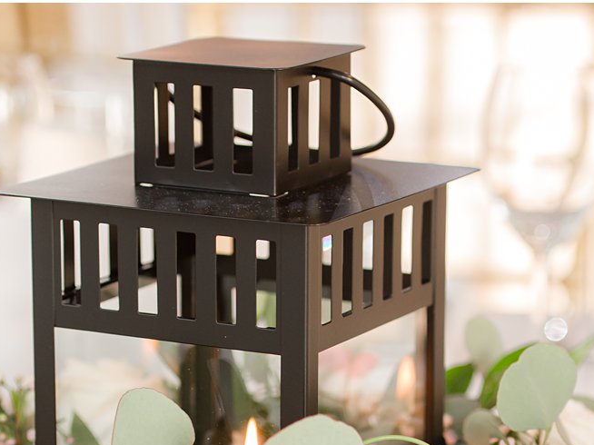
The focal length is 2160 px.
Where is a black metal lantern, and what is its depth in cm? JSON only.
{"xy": [239, 233], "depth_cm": 97.9}
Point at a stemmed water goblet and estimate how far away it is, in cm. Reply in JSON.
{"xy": [547, 161], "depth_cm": 143.4}
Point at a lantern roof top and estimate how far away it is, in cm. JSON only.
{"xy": [243, 207], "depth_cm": 99.5}
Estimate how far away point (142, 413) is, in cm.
93.8
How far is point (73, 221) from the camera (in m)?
1.026
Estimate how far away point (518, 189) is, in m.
1.447
